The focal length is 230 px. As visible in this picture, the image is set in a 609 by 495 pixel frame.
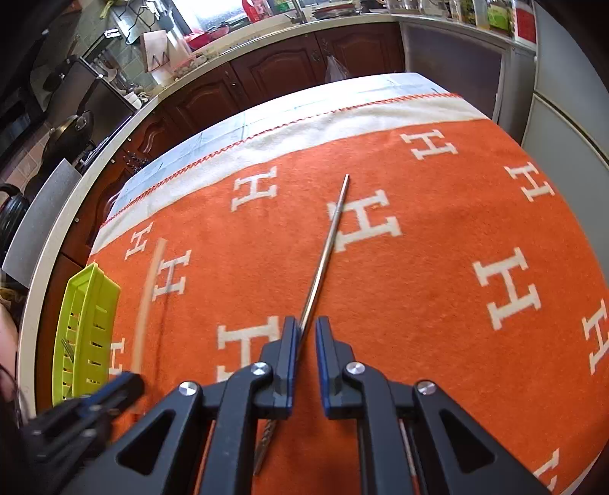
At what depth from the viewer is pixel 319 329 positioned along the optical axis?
111mm

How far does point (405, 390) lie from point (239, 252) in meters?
0.15

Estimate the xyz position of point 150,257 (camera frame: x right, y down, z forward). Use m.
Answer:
(-0.169, -0.005, 0.215)

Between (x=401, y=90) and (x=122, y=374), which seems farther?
(x=401, y=90)

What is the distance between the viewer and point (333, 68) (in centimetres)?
71.5

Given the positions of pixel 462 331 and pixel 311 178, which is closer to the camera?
pixel 462 331

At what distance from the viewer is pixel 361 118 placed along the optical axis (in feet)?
0.73

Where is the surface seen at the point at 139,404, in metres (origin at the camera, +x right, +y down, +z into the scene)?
(-0.145, 0.123, 0.136)

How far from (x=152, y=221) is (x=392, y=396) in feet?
1.01

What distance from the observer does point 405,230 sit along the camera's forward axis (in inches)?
5.68

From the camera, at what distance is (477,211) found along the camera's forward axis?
5.23 inches

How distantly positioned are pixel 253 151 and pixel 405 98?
0.21 metres

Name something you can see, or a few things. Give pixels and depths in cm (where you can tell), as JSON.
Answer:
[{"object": "metal chopstick", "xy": [324, 259], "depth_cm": 14.9}, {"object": "cluttered countertop", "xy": [267, 22]}, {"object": "grey appliance", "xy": [563, 114]}]

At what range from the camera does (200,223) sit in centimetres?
21.1

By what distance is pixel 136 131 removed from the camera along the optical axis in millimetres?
562

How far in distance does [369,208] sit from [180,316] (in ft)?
0.55

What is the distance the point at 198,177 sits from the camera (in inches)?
10.27

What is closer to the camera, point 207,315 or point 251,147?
point 207,315
